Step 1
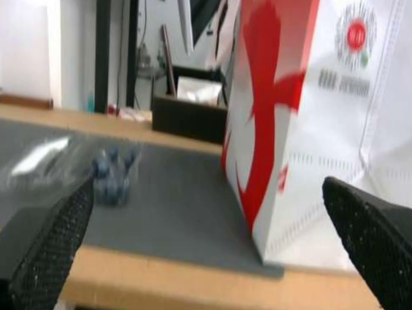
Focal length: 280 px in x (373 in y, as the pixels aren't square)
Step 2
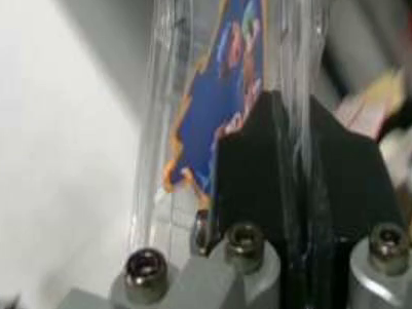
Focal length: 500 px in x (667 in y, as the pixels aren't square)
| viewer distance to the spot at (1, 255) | 94.1cm. |
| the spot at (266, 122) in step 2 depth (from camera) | 12.1cm. |
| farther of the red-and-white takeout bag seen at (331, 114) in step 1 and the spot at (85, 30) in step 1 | The spot at (85, 30) in step 1. |
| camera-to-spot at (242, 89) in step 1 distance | 38.5cm. |
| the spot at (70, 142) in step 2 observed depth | 80.1cm. |
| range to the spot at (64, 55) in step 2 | 73.7cm. |
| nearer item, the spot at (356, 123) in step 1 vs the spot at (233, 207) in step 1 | The spot at (356, 123) in step 1. |
